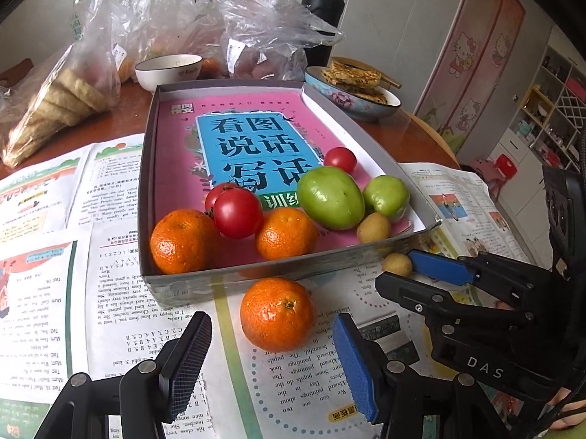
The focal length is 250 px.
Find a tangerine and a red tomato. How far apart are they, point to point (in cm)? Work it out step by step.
Tangerine: at (276, 312), depth ~ 11.8 cm
Red tomato: at (237, 208), depth ~ 13.9 cm
Offset in the image plane ~ 5.8 cm
Depth offset = 13.9 - 11.8 = 2.1 cm
Distance = sqrt(offset in the image plane**2 + depth offset**2) = sqrt(5.8**2 + 2.1**2) = 6.2 cm
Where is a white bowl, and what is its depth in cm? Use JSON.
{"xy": [167, 68], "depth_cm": 26.9}
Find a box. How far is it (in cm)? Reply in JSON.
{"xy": [287, 120], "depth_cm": 29.5}
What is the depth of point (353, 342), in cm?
8.8
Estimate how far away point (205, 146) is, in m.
0.231
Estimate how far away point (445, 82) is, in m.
1.121
